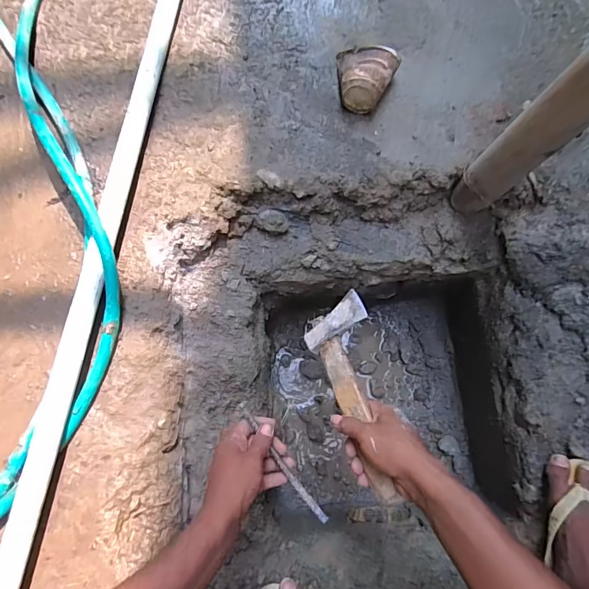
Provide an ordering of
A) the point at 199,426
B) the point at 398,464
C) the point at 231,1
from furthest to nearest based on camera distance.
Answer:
the point at 231,1, the point at 199,426, the point at 398,464

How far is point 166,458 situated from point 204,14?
0.72 m

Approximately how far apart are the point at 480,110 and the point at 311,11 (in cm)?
33.1

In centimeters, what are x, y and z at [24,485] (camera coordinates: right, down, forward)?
(-33.1, 23.4, 51.3)

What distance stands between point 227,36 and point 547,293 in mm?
670

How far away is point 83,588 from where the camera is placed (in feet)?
1.73

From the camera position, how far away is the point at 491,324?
2.323ft

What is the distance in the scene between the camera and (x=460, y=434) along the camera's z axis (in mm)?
855

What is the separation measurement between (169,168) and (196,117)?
9.7cm

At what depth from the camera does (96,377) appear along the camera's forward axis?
572mm

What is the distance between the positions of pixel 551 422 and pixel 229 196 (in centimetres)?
61.2

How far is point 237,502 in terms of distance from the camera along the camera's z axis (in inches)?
17.56

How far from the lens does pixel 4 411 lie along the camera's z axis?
0.57 meters

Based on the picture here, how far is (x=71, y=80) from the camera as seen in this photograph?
2.252 feet

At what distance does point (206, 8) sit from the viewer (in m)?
0.71

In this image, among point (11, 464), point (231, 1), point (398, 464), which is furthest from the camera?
point (231, 1)

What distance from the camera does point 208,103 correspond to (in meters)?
0.68

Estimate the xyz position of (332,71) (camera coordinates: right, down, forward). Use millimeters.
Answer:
(62, -366, 686)

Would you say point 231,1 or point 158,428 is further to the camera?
point 231,1

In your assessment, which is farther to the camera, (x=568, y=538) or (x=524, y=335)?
(x=524, y=335)

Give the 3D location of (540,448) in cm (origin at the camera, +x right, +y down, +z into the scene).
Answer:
(37.8, 23.7, 64.4)

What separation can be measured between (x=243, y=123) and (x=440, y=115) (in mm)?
316
